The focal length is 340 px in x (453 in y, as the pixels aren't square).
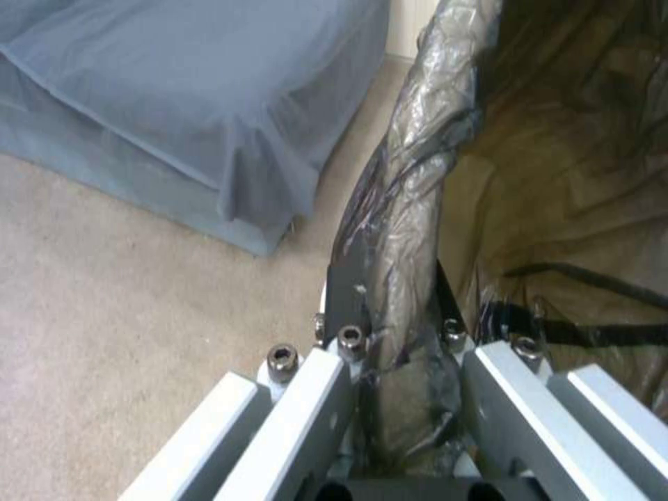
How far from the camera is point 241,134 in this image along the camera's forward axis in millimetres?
487

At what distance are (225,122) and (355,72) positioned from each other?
379mm

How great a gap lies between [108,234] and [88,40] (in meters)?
0.325

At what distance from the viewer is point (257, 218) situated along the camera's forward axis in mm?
585

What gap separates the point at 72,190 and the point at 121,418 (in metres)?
0.558

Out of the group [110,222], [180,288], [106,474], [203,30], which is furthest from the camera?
[110,222]

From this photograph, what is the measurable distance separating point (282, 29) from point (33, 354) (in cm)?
62.7

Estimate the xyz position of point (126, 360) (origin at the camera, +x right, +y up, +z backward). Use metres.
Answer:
(-0.370, -0.136, -0.605)

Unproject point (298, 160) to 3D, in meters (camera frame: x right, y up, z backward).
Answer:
(-0.061, 0.122, -0.574)

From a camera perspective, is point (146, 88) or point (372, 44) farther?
point (372, 44)

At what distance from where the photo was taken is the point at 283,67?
0.541m

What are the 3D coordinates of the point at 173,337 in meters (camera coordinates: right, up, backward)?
(-0.297, -0.110, -0.627)

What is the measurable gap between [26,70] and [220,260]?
399 mm

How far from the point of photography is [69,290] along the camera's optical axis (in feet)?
2.280

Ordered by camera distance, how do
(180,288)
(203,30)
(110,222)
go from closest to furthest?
(203,30), (180,288), (110,222)

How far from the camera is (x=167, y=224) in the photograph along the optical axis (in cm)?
78.8

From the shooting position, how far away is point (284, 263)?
2.336 feet

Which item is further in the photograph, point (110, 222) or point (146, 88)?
point (110, 222)

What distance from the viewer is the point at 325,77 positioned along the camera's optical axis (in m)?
0.630

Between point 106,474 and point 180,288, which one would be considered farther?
point 180,288

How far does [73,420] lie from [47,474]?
0.199ft

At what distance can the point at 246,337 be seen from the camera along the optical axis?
0.623 meters

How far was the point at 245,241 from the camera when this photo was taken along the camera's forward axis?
0.711m
